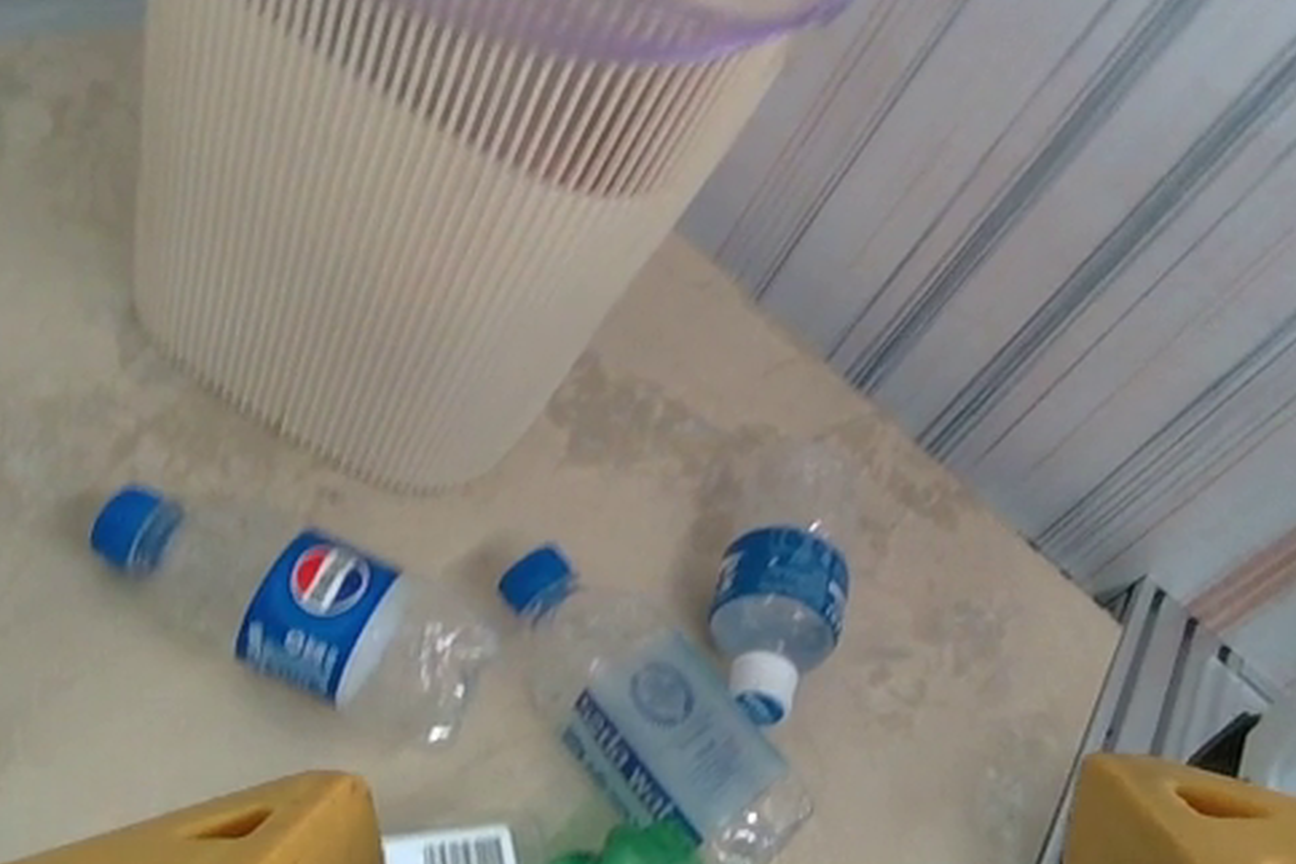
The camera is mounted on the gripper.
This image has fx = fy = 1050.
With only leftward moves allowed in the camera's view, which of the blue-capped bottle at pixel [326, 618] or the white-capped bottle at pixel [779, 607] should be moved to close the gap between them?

the white-capped bottle

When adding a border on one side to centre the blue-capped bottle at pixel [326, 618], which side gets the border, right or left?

left

